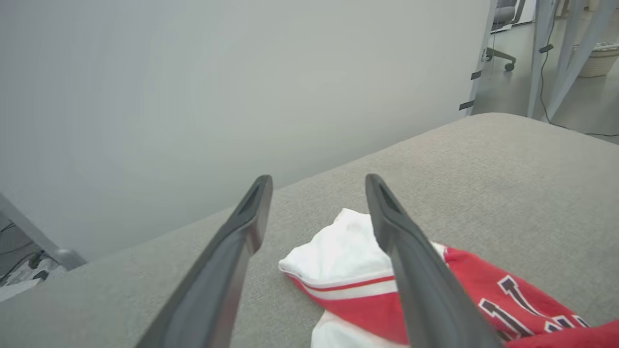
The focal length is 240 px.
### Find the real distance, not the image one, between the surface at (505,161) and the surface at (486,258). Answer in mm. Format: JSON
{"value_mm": 234}

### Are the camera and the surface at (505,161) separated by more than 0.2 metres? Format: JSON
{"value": true}

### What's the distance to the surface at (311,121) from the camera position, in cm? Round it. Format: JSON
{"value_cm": 58}

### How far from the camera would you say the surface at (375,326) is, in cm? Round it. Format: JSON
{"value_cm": 19}

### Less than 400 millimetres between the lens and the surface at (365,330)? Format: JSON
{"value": true}

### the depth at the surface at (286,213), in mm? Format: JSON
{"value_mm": 336}

